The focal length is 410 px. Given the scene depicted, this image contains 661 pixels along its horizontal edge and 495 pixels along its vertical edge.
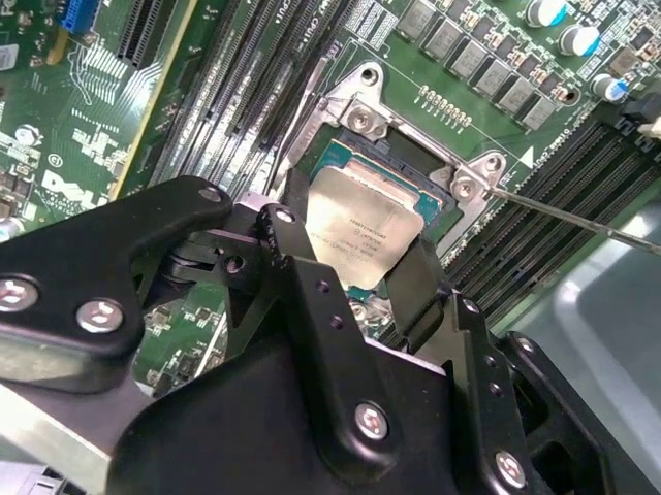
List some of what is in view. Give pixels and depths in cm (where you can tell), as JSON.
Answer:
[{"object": "thin metal lever", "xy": [578, 221]}, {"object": "cpu", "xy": [362, 228], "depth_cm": 15.0}]

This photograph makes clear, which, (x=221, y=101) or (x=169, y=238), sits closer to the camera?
(x=169, y=238)

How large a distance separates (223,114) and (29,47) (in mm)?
56

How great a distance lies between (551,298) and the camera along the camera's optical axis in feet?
0.593

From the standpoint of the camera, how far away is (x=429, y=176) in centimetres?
15.3

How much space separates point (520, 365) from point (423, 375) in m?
0.036

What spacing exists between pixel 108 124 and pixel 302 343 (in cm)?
12.0

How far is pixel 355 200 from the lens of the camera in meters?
0.144

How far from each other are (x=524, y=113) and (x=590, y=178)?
0.039m

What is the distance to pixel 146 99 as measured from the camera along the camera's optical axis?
0.142m

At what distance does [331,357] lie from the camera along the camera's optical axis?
0.072 meters

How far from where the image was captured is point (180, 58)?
0.363 feet

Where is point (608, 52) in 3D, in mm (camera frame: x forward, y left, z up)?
(133, -92, 63)

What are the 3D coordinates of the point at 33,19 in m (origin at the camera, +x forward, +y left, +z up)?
(0.108, 0.079, 0.060)

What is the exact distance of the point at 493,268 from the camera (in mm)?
174

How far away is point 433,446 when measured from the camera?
0.074 metres

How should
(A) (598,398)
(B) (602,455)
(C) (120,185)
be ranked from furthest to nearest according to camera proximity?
(A) (598,398)
(C) (120,185)
(B) (602,455)

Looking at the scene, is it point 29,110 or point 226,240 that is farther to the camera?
point 29,110
